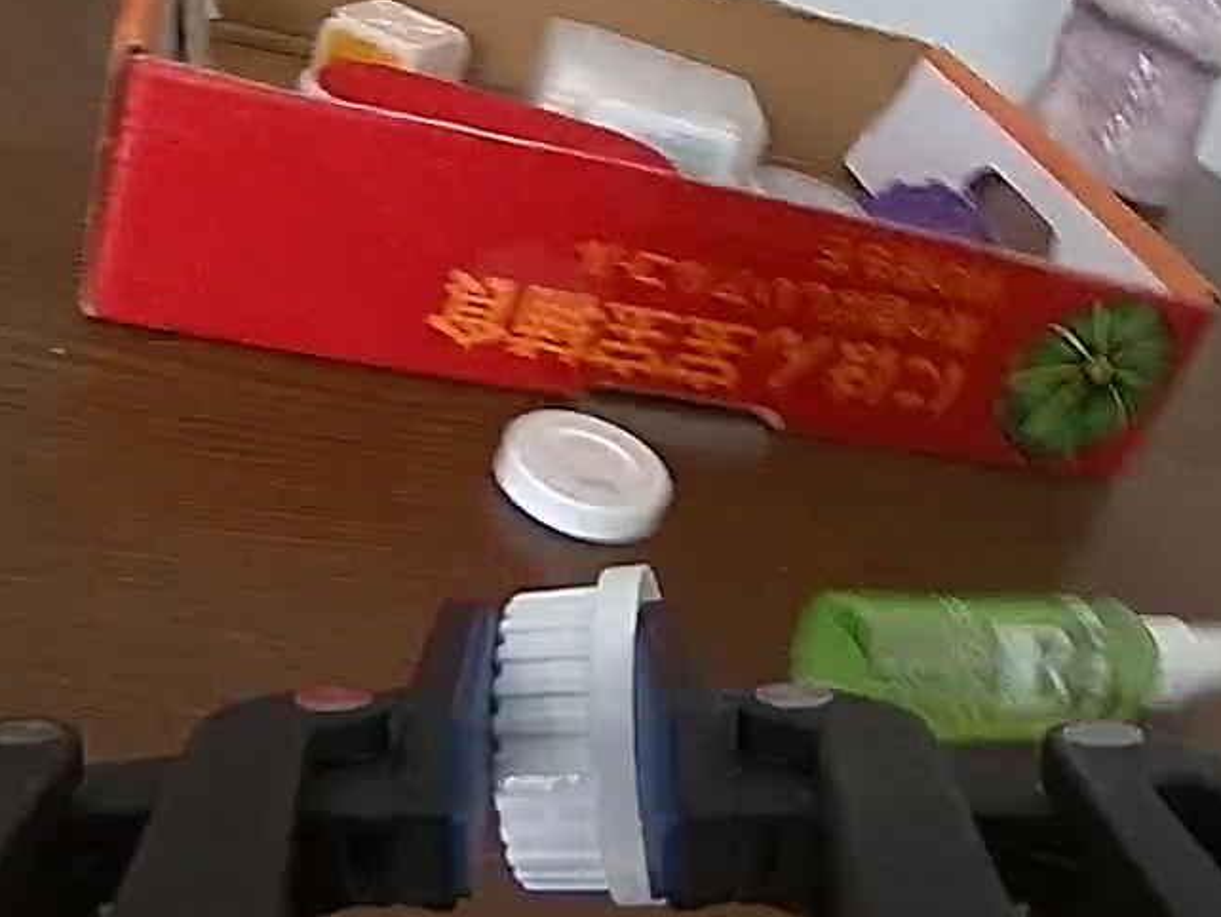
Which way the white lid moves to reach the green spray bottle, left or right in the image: right.
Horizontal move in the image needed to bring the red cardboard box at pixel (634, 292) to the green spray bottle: right.
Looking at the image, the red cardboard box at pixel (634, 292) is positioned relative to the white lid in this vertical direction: up.
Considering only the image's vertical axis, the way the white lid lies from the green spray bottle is up.
